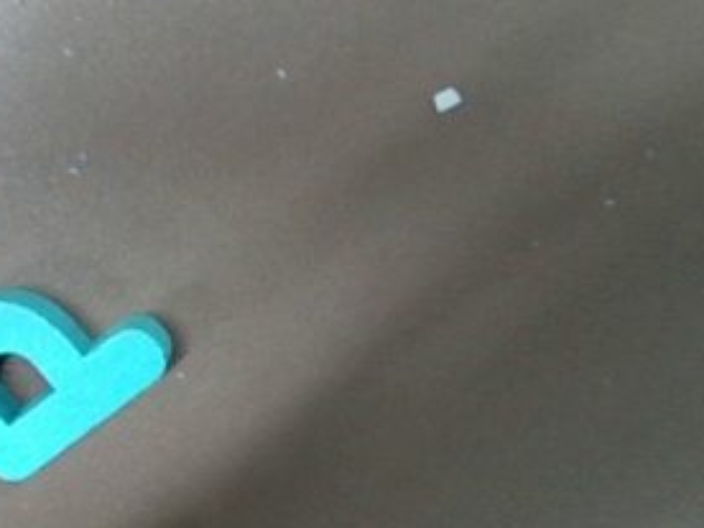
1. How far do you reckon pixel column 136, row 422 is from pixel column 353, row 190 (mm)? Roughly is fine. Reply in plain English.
Straight-line distance, pixel column 136, row 422 to pixel column 353, row 190: 47 millimeters.
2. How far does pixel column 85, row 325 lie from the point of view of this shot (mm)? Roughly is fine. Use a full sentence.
From where the picture was taken, pixel column 85, row 325 is about 142 millimeters away.
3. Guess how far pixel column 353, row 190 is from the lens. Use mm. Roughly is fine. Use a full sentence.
The scene depth at pixel column 353, row 190 is 145 millimeters.
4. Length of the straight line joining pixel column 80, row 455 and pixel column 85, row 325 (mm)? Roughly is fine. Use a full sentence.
The segment joining pixel column 80, row 455 and pixel column 85, row 325 has a length of 21 millimeters.
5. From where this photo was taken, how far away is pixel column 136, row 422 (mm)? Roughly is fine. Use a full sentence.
From the viewpoint of this photo, pixel column 136, row 422 is 146 millimeters away.
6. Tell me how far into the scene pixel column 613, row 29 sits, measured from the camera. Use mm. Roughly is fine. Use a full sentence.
The camera sees pixel column 613, row 29 at a depth of 146 millimeters.
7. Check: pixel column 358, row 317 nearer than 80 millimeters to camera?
no
